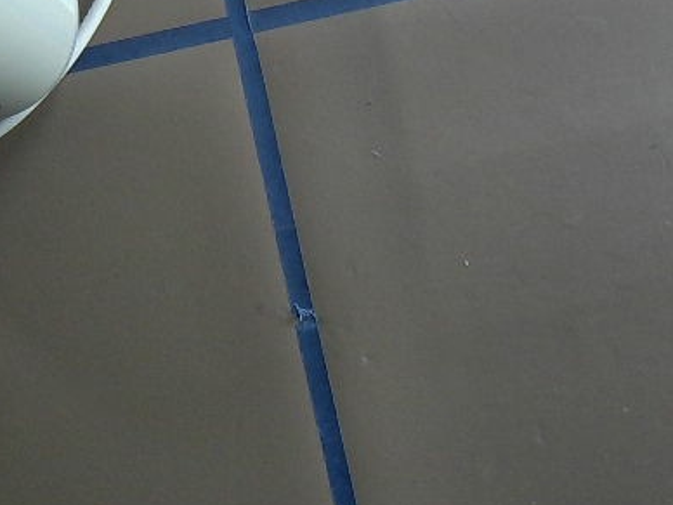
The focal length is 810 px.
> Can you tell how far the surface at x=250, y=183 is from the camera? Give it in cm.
36.4
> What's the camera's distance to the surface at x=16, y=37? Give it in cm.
27.1
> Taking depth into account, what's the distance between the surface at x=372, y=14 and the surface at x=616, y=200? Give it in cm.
13.9
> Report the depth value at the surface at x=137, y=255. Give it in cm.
36.5
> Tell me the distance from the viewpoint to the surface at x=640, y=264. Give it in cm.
37.6
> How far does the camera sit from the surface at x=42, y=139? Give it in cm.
35.8
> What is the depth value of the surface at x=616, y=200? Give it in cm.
37.3
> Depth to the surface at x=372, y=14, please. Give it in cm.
36.0
